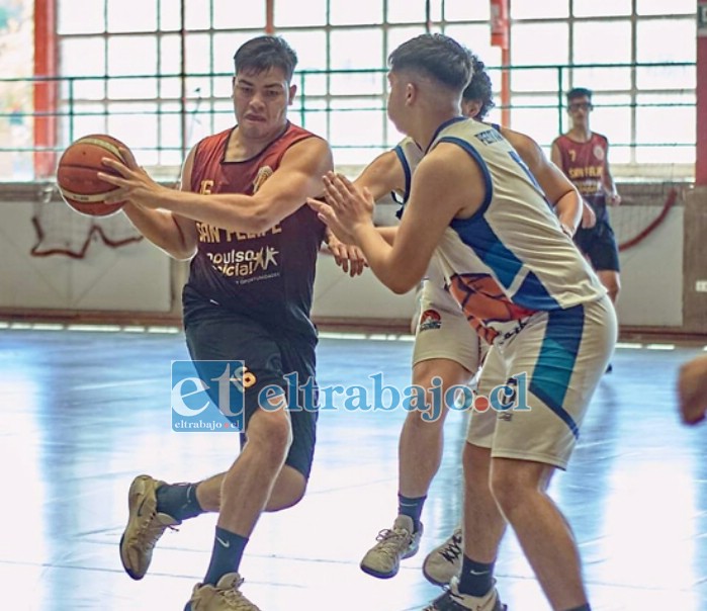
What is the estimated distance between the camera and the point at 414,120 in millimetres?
7267

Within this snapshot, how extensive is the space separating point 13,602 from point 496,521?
1579mm

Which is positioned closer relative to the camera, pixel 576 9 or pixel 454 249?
pixel 454 249

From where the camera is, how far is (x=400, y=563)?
9152 millimetres

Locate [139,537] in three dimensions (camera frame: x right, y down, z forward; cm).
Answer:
(-73, 79, 864)

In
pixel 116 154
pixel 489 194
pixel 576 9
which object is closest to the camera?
pixel 489 194

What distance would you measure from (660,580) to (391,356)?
565 inches

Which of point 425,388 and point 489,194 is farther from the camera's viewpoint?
point 425,388

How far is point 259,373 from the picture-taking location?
26.7 ft

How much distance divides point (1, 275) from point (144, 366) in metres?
10.2

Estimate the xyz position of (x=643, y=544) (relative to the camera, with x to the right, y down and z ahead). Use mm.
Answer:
(1108, 913, 9677)

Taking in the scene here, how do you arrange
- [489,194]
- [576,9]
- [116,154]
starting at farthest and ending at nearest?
[576,9] > [116,154] > [489,194]

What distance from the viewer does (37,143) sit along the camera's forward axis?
32.0 meters

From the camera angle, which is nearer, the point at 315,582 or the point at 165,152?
the point at 315,582

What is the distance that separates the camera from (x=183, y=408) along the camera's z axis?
17.1 metres

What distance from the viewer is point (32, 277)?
3095cm

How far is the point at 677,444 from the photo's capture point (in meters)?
14.1

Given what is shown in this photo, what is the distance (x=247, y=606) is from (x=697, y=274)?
62.2 feet

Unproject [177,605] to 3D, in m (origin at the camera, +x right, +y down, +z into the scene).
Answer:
(-0.57, 0.97, 8.16)

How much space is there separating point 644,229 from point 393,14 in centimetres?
545

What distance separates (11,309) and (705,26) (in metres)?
9.75

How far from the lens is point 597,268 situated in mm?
20309

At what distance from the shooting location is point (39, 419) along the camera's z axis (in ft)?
51.7
